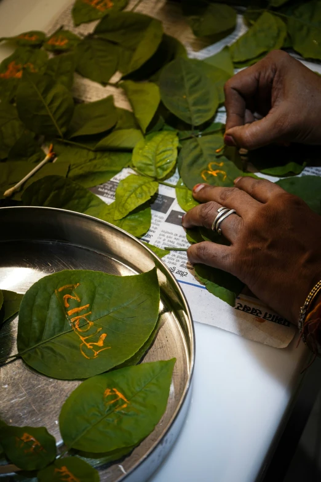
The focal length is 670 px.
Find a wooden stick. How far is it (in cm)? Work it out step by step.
Pixel: (31, 173)
Edge pixels: (5, 197), (53, 151)
Span in the image = sqrt((53 - 5)**2 + (197 - 151)**2) = 66 px
Physical span ~ 6.2 cm
Distance from the camera = focal length * physical span / span in the image = 670 * 6.2 / 66 = 62.9 cm
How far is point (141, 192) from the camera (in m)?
0.620
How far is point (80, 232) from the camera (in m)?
0.573
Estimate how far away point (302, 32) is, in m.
0.723
